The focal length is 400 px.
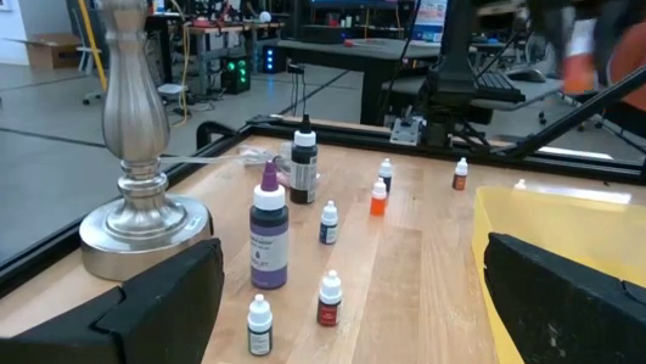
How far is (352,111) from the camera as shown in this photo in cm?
325.9

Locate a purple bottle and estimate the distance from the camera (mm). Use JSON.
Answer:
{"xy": [269, 238], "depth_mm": 338}

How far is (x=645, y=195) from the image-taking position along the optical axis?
62.0cm

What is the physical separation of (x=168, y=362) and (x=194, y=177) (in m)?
0.536

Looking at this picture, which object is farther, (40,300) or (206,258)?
(40,300)

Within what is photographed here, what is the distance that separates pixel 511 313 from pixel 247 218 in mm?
412

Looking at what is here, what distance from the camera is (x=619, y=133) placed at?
10.974 ft

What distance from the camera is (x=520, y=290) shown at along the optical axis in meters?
0.090

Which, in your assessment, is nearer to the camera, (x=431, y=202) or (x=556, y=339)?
(x=556, y=339)

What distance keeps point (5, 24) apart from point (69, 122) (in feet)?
7.643

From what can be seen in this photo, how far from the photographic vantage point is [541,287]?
83 millimetres

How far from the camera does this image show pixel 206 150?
0.650 metres

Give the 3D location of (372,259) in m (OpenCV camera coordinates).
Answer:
(0.052, 0.082, 0.418)

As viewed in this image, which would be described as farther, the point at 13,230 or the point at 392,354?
the point at 13,230

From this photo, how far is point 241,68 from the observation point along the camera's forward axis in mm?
4202

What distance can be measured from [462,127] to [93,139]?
295.6 centimetres

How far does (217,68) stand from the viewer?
418.3 centimetres

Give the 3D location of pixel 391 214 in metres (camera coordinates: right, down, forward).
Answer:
(0.088, 0.043, 0.516)
